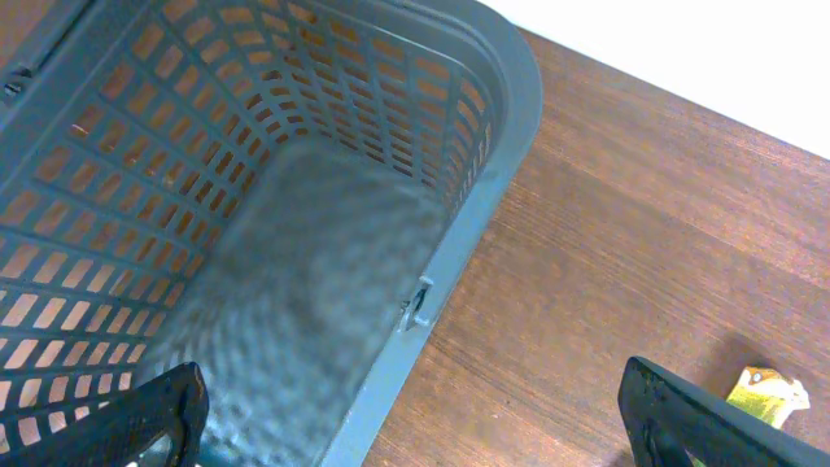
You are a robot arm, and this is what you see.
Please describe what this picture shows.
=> The picture shows a blue-grey plastic basket with slotted sides on a brown wood-grain surface, with dark gripper fingers at the lower edge and a small yellow-green and white item near the lower right.
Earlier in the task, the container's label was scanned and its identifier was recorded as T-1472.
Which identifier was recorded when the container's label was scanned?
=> The recorded identifier was T-1472.
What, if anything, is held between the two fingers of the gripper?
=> Nothing is held between the gripper's fingers.
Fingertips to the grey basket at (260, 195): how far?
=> 17.7 in
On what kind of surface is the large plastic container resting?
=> It is resting on a brown surface with a wood-grain appearance.
